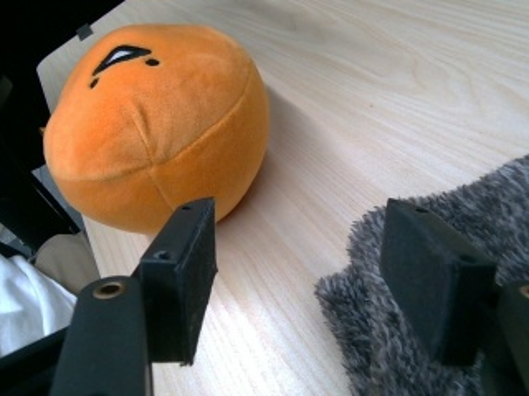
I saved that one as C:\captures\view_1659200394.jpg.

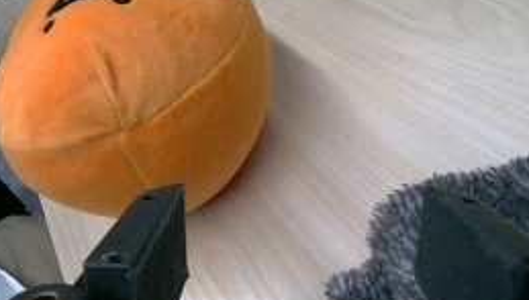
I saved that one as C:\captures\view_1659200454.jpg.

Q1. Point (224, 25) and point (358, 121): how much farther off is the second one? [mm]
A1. By about 34 mm.

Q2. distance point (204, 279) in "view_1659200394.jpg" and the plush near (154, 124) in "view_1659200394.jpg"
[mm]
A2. Just about 95 mm.

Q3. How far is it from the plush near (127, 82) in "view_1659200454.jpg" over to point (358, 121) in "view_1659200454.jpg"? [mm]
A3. Straight line: 108 mm.

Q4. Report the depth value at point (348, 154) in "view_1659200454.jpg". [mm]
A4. About 203 mm from the camera.

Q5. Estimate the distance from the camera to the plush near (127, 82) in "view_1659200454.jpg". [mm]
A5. Somewhere near 160 mm.

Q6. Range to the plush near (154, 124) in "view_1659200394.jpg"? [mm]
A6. The depth is 161 mm.

